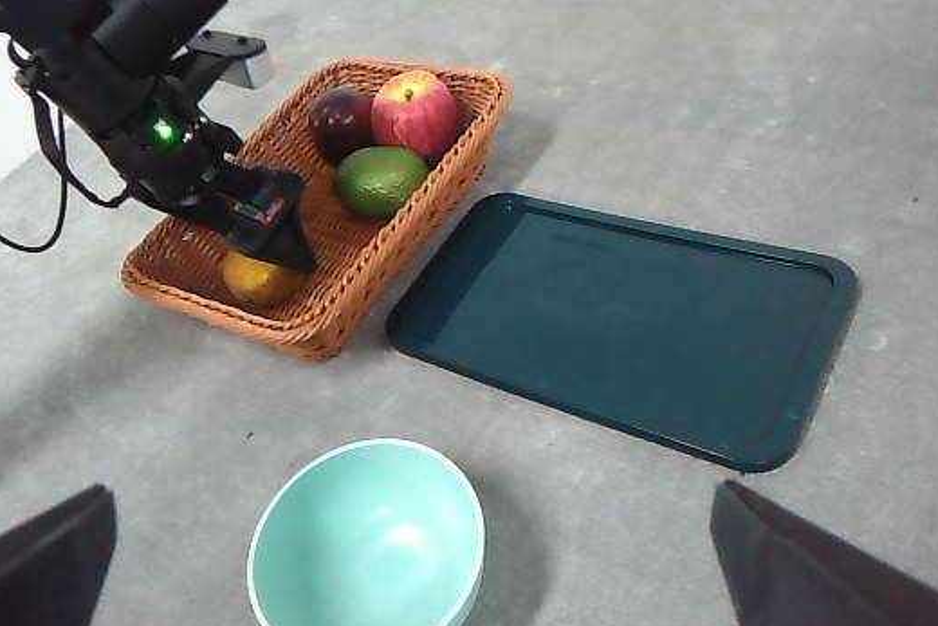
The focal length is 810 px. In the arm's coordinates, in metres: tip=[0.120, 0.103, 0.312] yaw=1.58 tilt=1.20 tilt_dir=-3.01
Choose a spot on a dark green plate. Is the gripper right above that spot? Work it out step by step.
Dark green plate: at (625, 325)
Going straight down, the gripper lands: below the picture
Gap right in the picture ~ 0.057 m
Gap up in the picture ~ 0.300 m
Picture right, in the arm's axes = (cos(yaw), sin(yaw)) = (cos(1.58), sin(1.58)) = (-0.009, 1.000)
Picture up, in the arm's axes = (-sin(yaw), cos(yaw)) = (-1.000, -0.009)
Move = gap right * picture right + gap up * picture up = 0.057 * (-0.009, 1.000) + 0.300 * (-1.000, -0.009) = (-0.301, 0.054) m
Target = tip + move = (0.120, 0.103) + (-0.301, 0.054) = (-0.181, 0.157) m
Length of the move = sqrt((-0.301)**2 + 0.054**2) = 0.306 m
Lined up (within 0.02 m)? 0.306 >= 0.02, so no
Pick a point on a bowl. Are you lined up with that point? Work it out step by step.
Bowl: at (367, 556)
Going straight down, the gripper lands: below the picture
Gap right in the picture ~ -0.109 m
Gap up in the picture ~ 0.163 m
Picture right, in the arm's axes = (cos(yaw), sin(yaw)) = (cos(1.58), sin(1.58)) = (-0.009, 1.000)
Picture up, in the arm's axes = (-sin(yaw), cos(yaw)) = (-1.000, -0.009)
Move = gap right * picture right + gap up * picture up = -0.109 * (-0.009, 1.000) + 0.163 * (-1.000, -0.009) = (-0.162, -0.110) m
Target = tip + move = (0.120, 0.103) + (-0.162, -0.110) = (-0.042, -0.007) m
Length of the move = sqrt((-0.162)**2 + (-0.110)**2) = 0.196 m
Lined up (within 0.02 m)? 0.196 >= 0.02, so no
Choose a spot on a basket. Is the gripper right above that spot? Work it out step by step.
Basket: at (347, 289)
Going straight down, the gripper lands: below the picture
Gap right in the picture ~ -0.109 m
Gap up in the picture ~ 0.317 m
Picture right, in the arm's axes = (cos(yaw), sin(yaw)) = (cos(1.58), sin(1.58)) = (-0.009, 1.000)
Picture up, in the arm's axes = (-sin(yaw), cos(yaw)) = (-1.000, -0.009)
Move = gap right * picture right + gap up * picture up = -0.109 * (-0.009, 1.000) + 0.317 * (-1.000, -0.009) = (-0.316, -0.112) m
Target = tip + move = (0.120, 0.103) + (-0.316, -0.112) = (-0.196, -0.009) m
Length of the move = sqrt((-0.316)**2 + (-0.112)**2) = 0.335 m
Lined up (within 0.02 m)? 0.335 >= 0.02, so no
